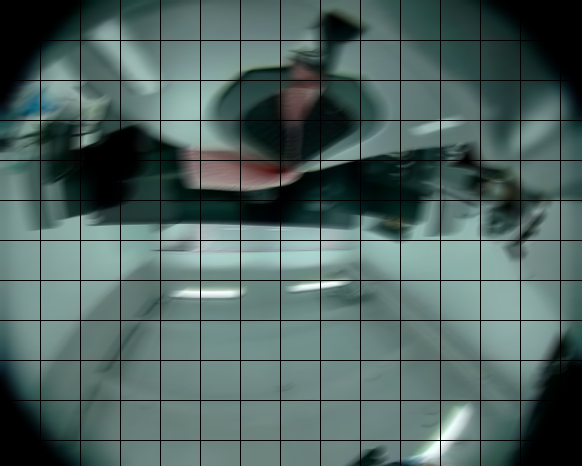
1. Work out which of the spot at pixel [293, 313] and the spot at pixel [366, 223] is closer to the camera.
the spot at pixel [293, 313]
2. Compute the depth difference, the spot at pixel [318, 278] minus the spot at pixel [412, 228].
~1.14 m
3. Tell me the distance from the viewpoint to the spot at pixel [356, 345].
~2.06 m
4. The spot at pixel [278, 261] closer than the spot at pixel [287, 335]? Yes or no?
no
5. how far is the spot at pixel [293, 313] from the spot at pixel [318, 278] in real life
~1.09 m
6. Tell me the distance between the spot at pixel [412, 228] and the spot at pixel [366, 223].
~1.28 m
